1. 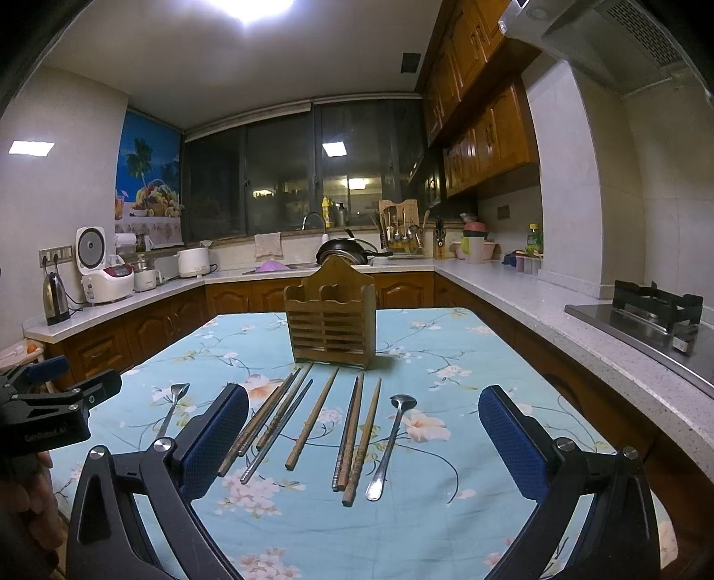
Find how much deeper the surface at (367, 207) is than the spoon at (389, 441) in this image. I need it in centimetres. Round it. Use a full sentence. The surface at (367, 207) is more remote from the camera than the spoon at (389, 441) by 181 cm.
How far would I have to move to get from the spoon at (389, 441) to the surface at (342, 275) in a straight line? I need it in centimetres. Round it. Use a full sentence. distance from the spoon at (389, 441) to the surface at (342, 275) is roughly 30 cm
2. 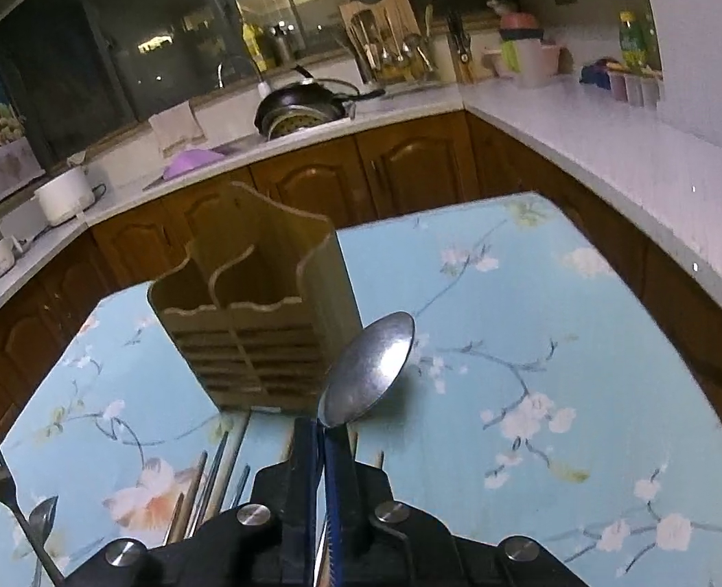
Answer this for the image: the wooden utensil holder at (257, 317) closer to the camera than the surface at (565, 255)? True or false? true
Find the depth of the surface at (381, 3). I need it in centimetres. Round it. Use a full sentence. The z-distance from the camera to the surface at (381, 3) is 137 cm.
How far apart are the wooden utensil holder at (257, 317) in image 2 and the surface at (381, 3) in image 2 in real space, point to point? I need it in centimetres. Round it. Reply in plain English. Straight-line distance, the wooden utensil holder at (257, 317) in image 2 to the surface at (381, 3) in image 2: 159 cm.
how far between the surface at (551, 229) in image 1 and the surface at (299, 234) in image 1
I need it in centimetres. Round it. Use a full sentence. The Euclidean distance from the surface at (551, 229) in image 1 to the surface at (299, 234) in image 1 measures 169 cm.
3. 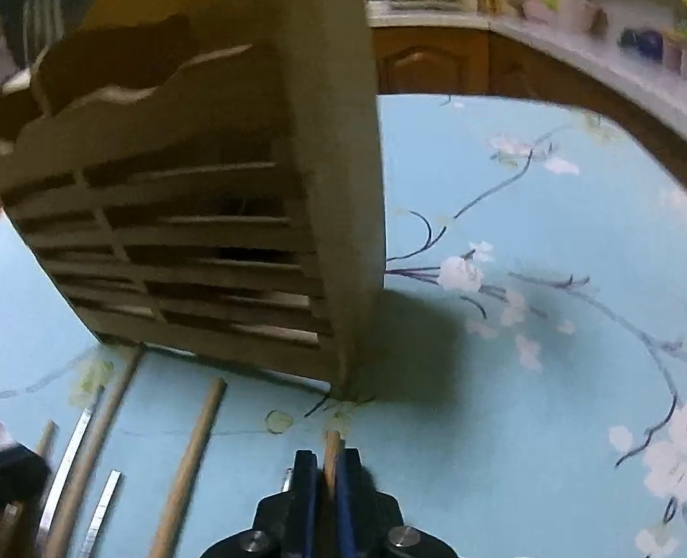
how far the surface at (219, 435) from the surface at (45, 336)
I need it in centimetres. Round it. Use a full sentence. As the crow flies, the surface at (219, 435) to the surface at (45, 336) is 15 cm.
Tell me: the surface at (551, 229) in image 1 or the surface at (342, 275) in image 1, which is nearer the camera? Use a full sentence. Checking the surface at (551, 229) in image 1 against the surface at (342, 275) in image 1, the one with less depth is the surface at (342, 275) in image 1.
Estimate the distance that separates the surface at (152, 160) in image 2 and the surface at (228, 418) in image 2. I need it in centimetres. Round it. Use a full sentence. The direct distance between the surface at (152, 160) in image 2 and the surface at (228, 418) in image 2 works out to 184 cm.
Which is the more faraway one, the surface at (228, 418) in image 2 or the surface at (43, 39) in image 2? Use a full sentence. Of the surface at (228, 418) in image 2 and the surface at (43, 39) in image 2, the more distant from the viewpoint is the surface at (43, 39) in image 2.
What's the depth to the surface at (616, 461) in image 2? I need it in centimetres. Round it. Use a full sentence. In camera coordinates, the surface at (616, 461) in image 2 has a depth of 23 cm.
